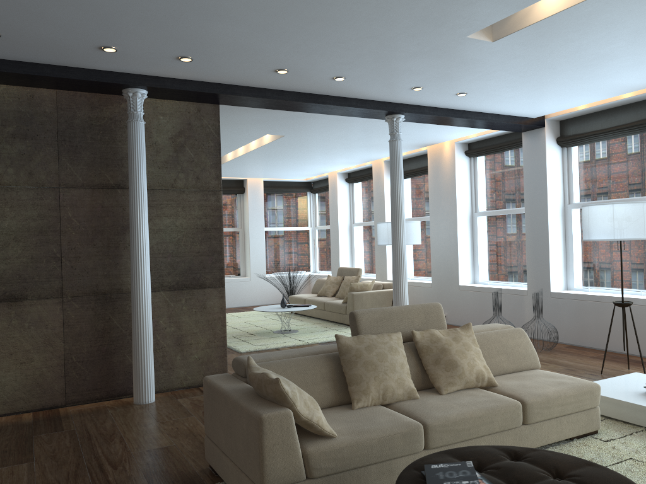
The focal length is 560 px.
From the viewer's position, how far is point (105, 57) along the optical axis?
456 cm

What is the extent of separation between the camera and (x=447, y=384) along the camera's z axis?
3728mm

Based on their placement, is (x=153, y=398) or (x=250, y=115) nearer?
(x=153, y=398)

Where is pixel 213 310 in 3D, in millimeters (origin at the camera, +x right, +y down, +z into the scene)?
(-1127, 705, 5763)

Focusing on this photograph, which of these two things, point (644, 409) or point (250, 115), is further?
point (250, 115)

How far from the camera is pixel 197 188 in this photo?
225 inches

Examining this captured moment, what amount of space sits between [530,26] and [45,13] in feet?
11.2

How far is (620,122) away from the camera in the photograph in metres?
6.86

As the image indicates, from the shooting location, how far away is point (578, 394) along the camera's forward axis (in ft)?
12.5

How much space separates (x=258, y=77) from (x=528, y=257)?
4678 millimetres

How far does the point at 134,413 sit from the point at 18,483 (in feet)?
4.62

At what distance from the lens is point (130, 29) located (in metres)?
4.00

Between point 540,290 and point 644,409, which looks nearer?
point 644,409

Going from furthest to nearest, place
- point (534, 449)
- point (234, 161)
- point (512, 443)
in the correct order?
point (234, 161) → point (512, 443) → point (534, 449)

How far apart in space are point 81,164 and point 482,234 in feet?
20.4

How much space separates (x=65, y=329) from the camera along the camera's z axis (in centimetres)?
511

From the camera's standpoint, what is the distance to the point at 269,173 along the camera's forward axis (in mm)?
12291

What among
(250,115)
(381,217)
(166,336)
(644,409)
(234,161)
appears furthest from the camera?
(381,217)

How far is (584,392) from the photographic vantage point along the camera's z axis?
12.6 ft

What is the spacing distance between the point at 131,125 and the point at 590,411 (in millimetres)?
4444

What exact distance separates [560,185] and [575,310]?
1713 mm

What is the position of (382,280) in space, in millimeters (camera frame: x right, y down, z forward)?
(1176, 765, 11036)

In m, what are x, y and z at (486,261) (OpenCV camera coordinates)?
(2.63, 0.31, 8.99)
